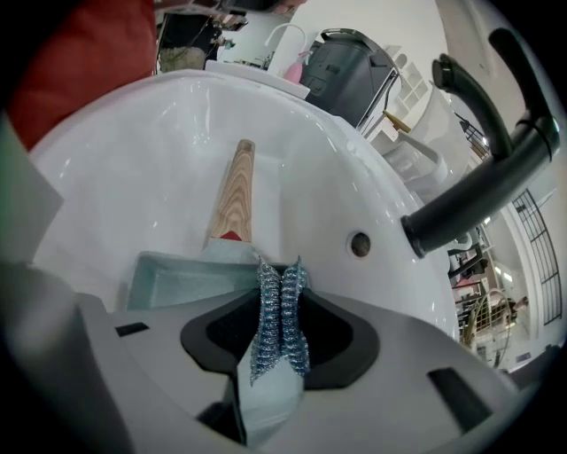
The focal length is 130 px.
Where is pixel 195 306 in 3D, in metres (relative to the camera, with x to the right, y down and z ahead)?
(-0.049, 0.045, 0.061)

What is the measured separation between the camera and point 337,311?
0.206 ft

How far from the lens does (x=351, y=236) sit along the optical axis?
0.111m

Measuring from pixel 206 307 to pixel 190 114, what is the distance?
245 mm

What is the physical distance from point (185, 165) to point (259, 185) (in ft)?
0.375

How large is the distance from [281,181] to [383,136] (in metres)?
2.387

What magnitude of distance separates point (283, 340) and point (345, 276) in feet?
0.232

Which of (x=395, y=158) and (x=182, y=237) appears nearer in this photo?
(x=182, y=237)

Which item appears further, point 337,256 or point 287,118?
point 287,118

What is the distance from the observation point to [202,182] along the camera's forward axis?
0.164 metres

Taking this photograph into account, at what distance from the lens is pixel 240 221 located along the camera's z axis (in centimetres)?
11.3

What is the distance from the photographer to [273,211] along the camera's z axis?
0.646 ft

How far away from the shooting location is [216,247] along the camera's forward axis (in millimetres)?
103

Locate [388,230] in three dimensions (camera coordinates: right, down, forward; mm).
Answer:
(85, 3, 93)

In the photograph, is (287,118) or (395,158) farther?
(395,158)

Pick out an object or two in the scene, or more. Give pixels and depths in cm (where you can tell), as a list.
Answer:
- pale green square pan (174, 276)
- wooden handle (235, 192): 12.1 cm

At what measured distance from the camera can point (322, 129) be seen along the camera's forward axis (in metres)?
0.180

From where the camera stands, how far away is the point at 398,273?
7.7cm
